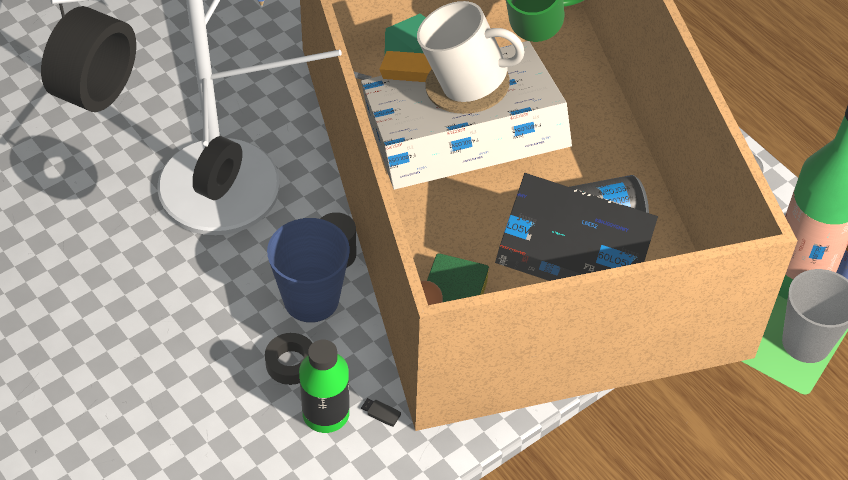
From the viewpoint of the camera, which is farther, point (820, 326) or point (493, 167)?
point (493, 167)

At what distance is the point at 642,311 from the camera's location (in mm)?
1565

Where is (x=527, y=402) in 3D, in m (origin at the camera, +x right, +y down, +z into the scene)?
(0.114, 0.179, 1.654)

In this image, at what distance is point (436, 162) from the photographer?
172.2cm

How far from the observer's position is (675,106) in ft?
5.82

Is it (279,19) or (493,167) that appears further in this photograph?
(279,19)

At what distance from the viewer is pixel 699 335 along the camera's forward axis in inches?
64.41

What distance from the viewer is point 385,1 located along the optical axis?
1945 mm

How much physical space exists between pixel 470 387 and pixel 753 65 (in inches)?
73.10

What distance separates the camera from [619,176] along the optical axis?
6.121ft

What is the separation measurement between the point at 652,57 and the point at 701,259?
15.20 inches

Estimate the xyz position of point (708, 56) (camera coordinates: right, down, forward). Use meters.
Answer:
(0.619, -0.399, 3.259)

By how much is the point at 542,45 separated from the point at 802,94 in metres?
1.36

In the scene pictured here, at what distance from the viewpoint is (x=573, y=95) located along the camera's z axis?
6.390 ft

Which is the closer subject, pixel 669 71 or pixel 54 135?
pixel 669 71

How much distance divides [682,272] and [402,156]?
36.4cm

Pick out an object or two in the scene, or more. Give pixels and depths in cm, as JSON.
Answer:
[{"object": "mug", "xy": [469, 59], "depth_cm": 167.6}]

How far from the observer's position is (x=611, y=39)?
6.420 feet
